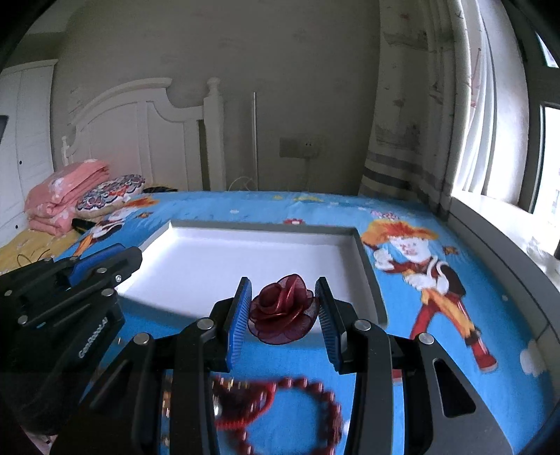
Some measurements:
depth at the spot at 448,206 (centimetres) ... 38.0
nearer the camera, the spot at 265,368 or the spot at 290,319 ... spot at 290,319
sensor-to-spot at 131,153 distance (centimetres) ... 97.1
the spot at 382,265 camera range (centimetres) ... 27.2
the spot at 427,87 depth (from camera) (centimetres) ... 41.1
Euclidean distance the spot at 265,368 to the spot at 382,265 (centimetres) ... 20.4
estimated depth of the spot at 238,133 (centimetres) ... 91.5
